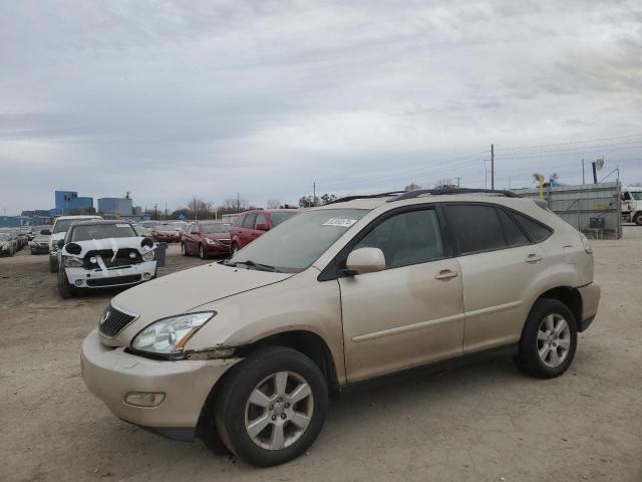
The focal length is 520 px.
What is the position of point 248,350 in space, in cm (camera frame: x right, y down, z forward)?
(-44, 66, 315)

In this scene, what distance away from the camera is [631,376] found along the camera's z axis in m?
4.58

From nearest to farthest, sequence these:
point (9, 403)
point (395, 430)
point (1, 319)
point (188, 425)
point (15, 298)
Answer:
point (188, 425), point (395, 430), point (9, 403), point (1, 319), point (15, 298)

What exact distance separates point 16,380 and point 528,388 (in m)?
4.61

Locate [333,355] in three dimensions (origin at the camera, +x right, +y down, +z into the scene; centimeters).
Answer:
(8, 74, 337)

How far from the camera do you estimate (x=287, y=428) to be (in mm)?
3219

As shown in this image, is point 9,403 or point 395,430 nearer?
point 395,430

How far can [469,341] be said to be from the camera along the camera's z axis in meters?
4.02

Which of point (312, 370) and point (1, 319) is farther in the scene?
point (1, 319)

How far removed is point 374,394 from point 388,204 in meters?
1.59

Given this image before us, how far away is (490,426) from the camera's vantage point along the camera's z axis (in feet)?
12.0

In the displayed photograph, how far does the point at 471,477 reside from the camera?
2975mm

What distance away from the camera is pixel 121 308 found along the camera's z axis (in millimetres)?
3432

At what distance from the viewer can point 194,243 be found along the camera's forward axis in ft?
64.2

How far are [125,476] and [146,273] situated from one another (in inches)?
288

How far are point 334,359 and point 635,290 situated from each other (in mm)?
7379

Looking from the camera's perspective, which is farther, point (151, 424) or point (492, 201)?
point (492, 201)

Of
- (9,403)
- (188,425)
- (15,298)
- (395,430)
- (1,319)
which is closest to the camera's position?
(188,425)

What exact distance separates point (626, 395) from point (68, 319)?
7186 millimetres

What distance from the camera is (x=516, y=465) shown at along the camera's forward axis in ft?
10.2

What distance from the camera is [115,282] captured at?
9758 mm

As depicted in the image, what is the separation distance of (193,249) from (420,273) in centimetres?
1697

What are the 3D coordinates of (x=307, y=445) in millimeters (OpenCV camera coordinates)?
(-84, 1273, 3244)
